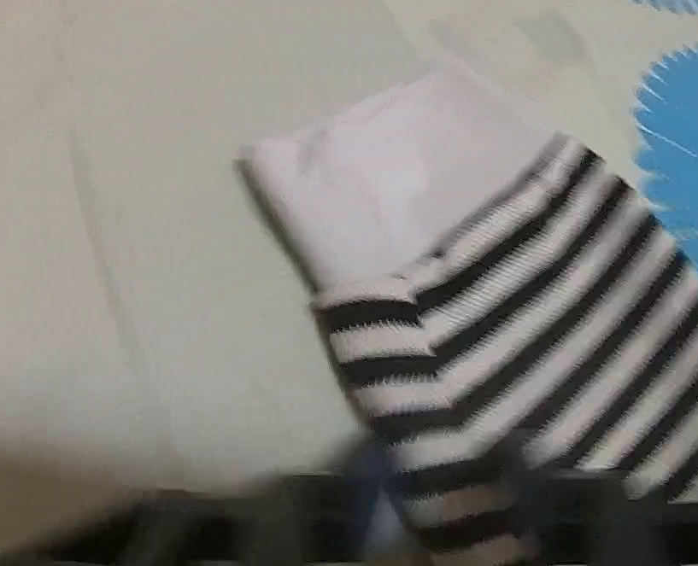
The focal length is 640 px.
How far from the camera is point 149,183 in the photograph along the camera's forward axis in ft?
0.66

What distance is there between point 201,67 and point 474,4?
5.40 inches

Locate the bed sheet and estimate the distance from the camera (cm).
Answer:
(2, 105), 19.7 cm

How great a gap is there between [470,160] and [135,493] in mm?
165

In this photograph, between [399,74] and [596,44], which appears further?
[596,44]

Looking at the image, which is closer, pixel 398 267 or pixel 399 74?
pixel 398 267

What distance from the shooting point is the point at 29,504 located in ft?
0.50

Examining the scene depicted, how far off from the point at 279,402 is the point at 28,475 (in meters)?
0.08

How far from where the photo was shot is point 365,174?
0.22m

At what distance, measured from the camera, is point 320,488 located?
0.10 metres

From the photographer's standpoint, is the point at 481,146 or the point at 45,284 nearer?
the point at 45,284

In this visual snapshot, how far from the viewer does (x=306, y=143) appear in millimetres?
220

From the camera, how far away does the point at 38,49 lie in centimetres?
20.9

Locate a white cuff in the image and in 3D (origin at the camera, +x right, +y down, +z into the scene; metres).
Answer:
(386,165), at (0.013, -0.042, 0.226)

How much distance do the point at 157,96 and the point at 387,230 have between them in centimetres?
9.5

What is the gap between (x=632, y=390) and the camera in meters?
0.19

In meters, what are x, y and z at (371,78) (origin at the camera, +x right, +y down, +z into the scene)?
(0.007, -0.080, 0.242)

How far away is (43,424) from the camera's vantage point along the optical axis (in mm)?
162

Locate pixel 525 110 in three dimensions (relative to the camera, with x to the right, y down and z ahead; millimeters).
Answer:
(74, -74, 258)
